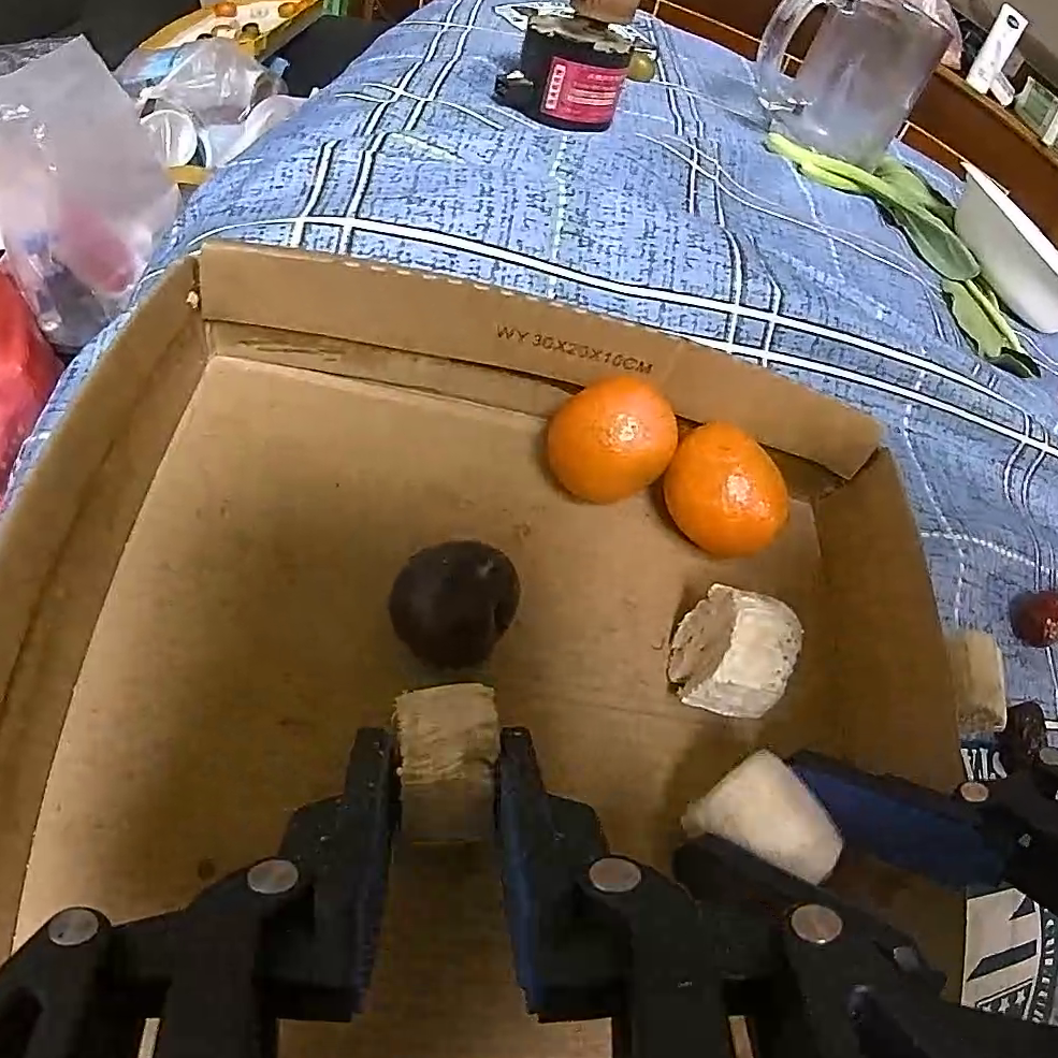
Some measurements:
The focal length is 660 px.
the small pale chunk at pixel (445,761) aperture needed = 17 millimeters
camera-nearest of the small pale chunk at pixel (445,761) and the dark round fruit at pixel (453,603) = the small pale chunk
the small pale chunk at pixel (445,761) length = 28 millimeters
